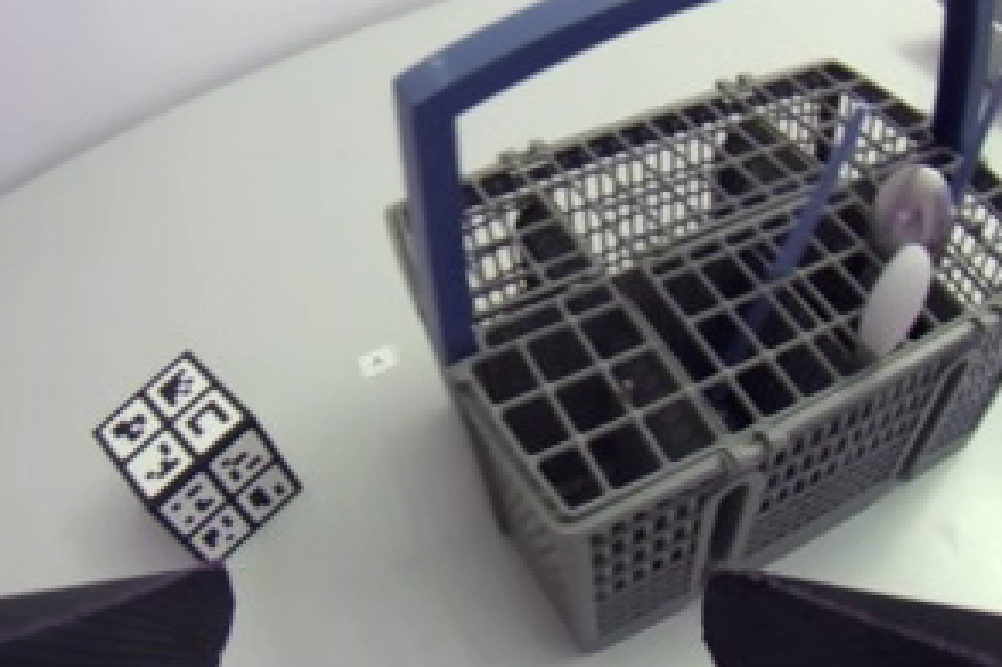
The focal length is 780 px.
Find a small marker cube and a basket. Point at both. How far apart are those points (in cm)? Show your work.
Small marker cube: pixel (182, 442), depth ≈ 30.8 cm
Basket: pixel (685, 415), depth ≈ 20.8 cm
Difference across the image ≈ 17.9 cm
Depth difference = 30.8 − 20.8 = 10.0 cm
Straight-line distance = √(difference across the image² + depth difference²) = √(17.9² + 10.0²) = 20.5 cm
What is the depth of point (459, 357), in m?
0.229
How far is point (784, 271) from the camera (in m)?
0.227
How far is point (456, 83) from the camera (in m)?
0.164
